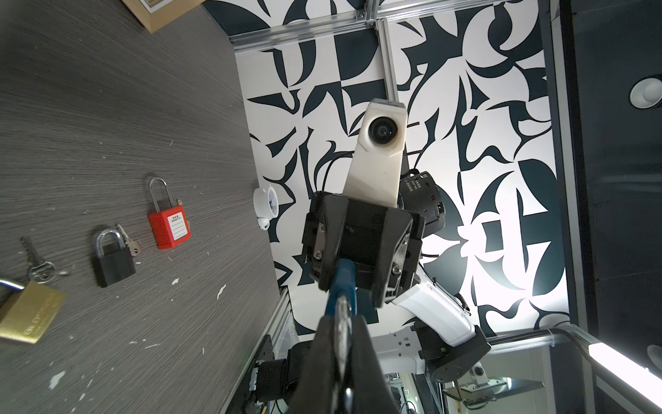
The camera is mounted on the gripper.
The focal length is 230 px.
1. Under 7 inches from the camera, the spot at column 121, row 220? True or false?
false
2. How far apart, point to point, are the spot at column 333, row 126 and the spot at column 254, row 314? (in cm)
I'd say 53.6 centimeters.
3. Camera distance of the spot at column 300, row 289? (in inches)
About 30.8 inches from the camera.
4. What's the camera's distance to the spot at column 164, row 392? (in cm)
Roughly 27.5 centimeters.
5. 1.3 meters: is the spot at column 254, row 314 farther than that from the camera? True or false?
false
